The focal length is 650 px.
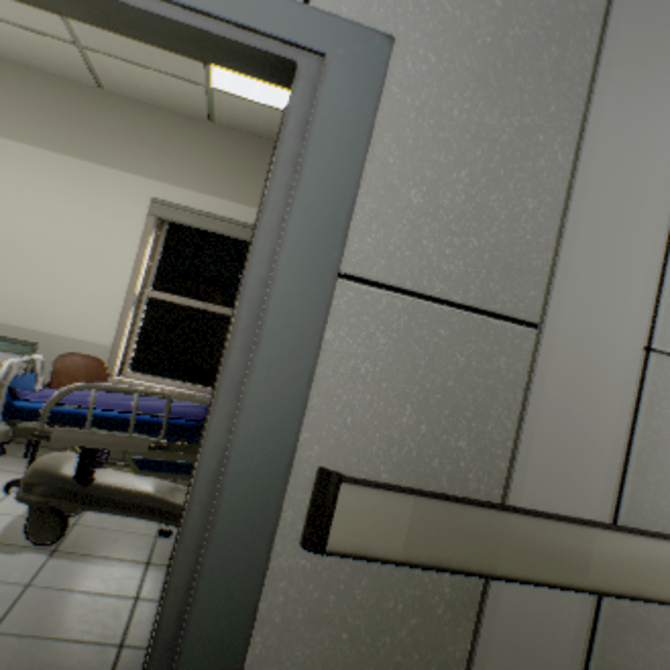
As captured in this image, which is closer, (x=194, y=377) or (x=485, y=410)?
(x=485, y=410)

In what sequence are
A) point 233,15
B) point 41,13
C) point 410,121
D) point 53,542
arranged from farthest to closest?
point 41,13 > point 53,542 > point 410,121 > point 233,15

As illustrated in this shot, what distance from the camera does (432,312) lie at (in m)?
1.60

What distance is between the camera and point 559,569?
1604 mm

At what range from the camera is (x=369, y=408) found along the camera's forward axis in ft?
5.16

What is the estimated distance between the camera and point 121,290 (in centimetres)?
631

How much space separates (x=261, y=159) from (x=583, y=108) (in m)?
5.14

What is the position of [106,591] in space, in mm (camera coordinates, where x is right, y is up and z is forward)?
(-1113, -1274, 3469)

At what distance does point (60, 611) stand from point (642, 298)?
287cm

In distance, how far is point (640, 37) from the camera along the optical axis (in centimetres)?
164

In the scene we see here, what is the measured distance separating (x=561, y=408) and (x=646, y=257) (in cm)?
47

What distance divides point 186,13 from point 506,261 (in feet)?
3.11

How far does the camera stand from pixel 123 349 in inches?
250

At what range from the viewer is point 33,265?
20.3 ft

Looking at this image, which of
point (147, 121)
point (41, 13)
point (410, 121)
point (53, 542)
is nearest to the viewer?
point (410, 121)

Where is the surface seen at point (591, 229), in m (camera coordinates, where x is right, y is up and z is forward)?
(0.68, 0.28, 1.63)

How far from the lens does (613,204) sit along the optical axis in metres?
1.64

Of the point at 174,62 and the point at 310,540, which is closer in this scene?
the point at 310,540

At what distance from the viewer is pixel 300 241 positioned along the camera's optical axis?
4.95 feet

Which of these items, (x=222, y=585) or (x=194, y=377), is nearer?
(x=222, y=585)

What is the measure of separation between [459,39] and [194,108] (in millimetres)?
4944

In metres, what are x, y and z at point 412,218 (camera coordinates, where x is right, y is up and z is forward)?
(0.20, 0.29, 1.58)

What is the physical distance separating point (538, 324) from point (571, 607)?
0.73m
